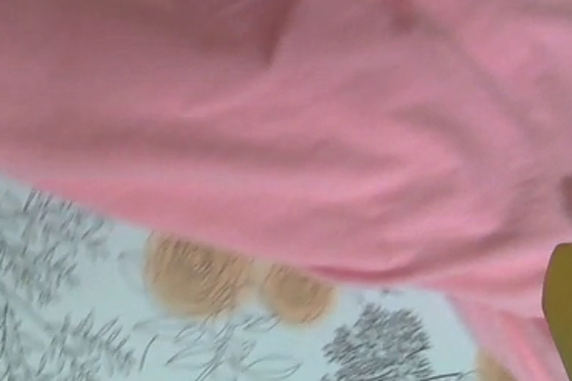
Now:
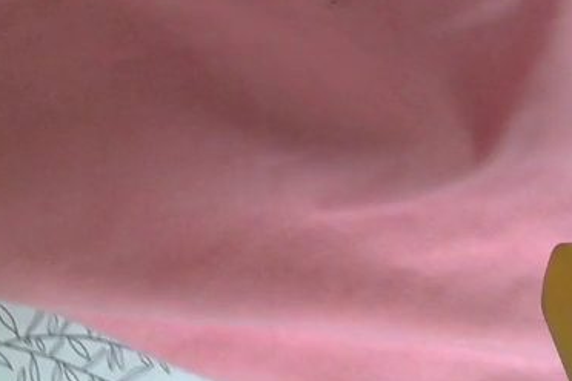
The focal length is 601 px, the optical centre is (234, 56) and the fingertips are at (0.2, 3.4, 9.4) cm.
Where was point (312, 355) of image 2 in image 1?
[199, 202]
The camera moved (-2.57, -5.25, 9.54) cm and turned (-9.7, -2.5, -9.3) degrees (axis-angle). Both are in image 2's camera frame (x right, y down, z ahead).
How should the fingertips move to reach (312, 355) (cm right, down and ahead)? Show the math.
In image 1: (199, 202)
Lens distortion: small
Without the rotation = (199, 202) rotated by (9.7, 2.5, 9.3) degrees = (211, 93)
Parallax in y = 93 - 355 = -262 px
Pixels from centre = 93 - 56 = 37 px
Depth = (focal length * move down - pixels from centre * move ahead) / parallax = (601 * (-5.25) - 37 * 9.54) / (-262) = (-3155.25 - 352.98) / (-262) = -3508.23 / (-262) = 13.4 cm
Right of the camera = (x - centre x) * depth / focal length = (312 - 234) * 13.4 / 601 = 1.7 cm
Down from the camera = (y - centre y) * depth / focal length = (355 - 56) * 13.4 / 601 = 6.7 cm
From the fingertips = (right, down, depth) - fingertips = (1.7, 6.7, 13.4) - (0.2, 3.4, 9.4) = (1.5, 3.3, 4.0) cm
Between the fingers? no
